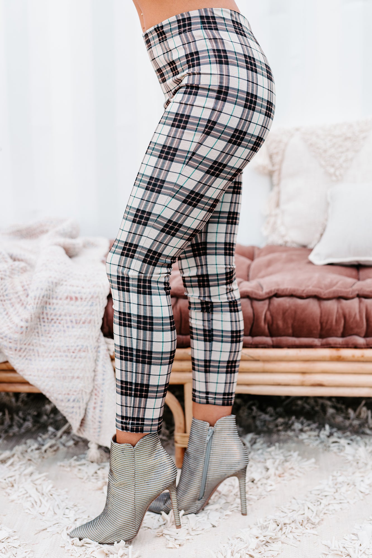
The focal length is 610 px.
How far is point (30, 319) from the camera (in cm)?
156.1
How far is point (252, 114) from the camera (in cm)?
122.5
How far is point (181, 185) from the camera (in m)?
1.207
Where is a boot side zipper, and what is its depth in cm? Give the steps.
Location: (206, 461)
Edge pixels: (200, 499), (211, 426)
Size in pixels = sqrt((211 - 200)**2 + (499 - 426)**2) = 74 px
Actual size ~ 16.5 cm
Distance from the camera = focal length * actual size / size in pixels = 610 * 16.5 / 74 = 136.0 cm
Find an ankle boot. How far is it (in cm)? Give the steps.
Location: (132, 490)
Edge pixels: (100, 542), (160, 443)
Size in pixels = sqrt((160 - 100)**2 + (542 - 443)**2) = 116 px
Actual size ~ 23.8 cm
Distance from the camera = focal length * actual size / size in pixels = 610 * 23.8 / 116 = 125.2 cm
